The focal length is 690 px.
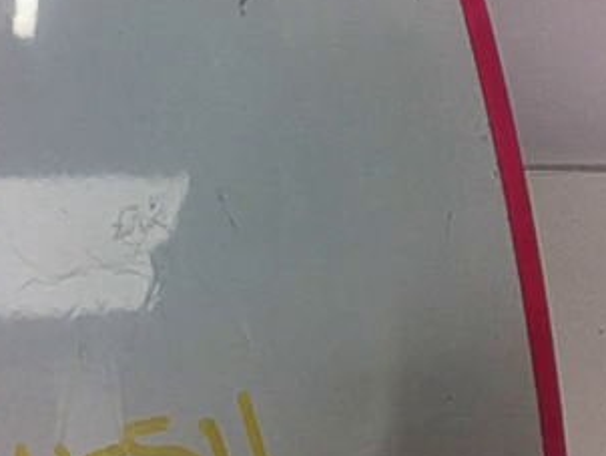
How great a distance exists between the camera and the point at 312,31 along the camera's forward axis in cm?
14.1

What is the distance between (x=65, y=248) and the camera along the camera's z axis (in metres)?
0.141

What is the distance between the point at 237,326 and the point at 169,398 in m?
0.022

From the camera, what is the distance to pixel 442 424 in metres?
0.148

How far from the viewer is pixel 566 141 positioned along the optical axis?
52.8 centimetres

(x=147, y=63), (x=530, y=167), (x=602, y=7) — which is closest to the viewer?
(x=147, y=63)

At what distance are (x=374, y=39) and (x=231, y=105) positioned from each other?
0.033 metres

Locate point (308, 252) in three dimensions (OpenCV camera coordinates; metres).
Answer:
(0.001, 0.005, 0.144)

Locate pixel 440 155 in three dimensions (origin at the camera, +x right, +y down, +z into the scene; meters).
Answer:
(0.029, -0.015, 0.144)

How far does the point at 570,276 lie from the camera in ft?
1.357

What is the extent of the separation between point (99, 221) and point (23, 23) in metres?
0.047

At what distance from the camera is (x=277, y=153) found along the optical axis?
0.466ft

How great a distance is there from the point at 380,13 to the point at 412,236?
48 millimetres

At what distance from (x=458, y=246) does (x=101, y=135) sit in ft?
0.259

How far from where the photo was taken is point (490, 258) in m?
0.146

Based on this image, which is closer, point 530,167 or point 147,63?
point 147,63

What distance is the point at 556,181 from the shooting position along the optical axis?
49.3 cm

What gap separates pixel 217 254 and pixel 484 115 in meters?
0.064

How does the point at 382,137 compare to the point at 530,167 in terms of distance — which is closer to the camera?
the point at 382,137

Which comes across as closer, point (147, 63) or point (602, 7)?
point (147, 63)

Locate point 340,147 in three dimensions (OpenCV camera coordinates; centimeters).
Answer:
(0.8, -1.7, 14.3)

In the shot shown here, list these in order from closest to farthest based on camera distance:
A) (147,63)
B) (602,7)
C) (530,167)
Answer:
(147,63) → (602,7) → (530,167)

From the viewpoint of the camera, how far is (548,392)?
5.94 inches
